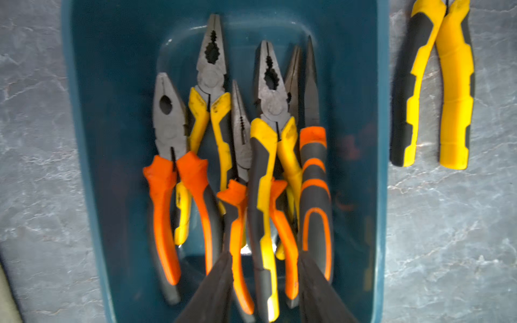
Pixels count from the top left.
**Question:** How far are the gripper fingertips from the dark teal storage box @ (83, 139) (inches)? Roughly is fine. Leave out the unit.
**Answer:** 5

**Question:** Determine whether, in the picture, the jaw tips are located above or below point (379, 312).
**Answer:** above

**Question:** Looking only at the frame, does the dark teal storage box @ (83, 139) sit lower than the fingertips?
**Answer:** no

